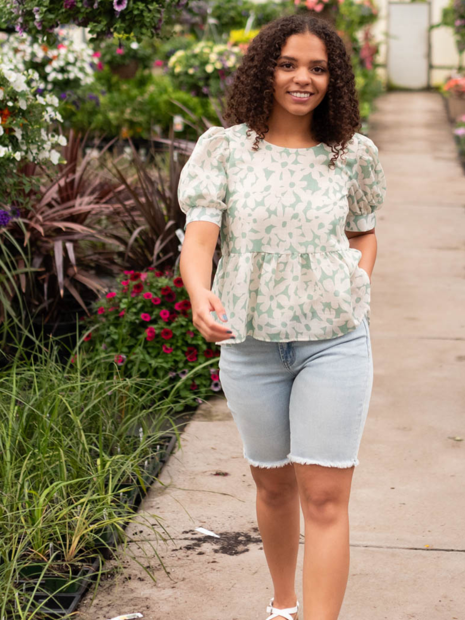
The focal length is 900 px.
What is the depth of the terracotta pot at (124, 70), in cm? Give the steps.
Edge pixels: (111, 71), (139, 64)
Physical size ≈ 38.0 cm
Size in the image = √((139 - 111)² + (71 - 64)²) = 29 px
Depth = focal length × physical size / size in the image = 900 × 38.0 / 29 = 1179.3 cm
